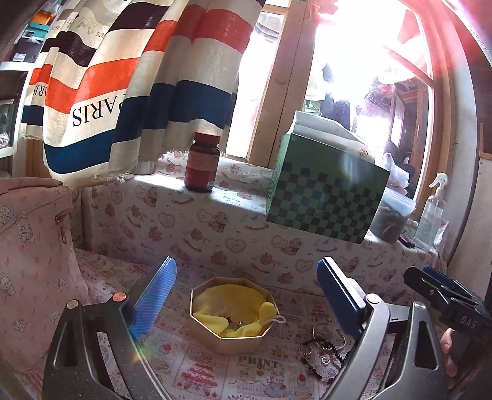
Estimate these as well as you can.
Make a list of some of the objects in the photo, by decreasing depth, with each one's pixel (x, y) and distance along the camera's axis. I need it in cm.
- red bottle: [202, 166]; 31.1 cm
- plastic container: [390, 219]; 30.9 cm
- yellow cloth: [247, 305]; 26.4 cm
- green checkered box: [316, 187]; 25.4 cm
- octagonal box: [219, 345]; 17.5 cm

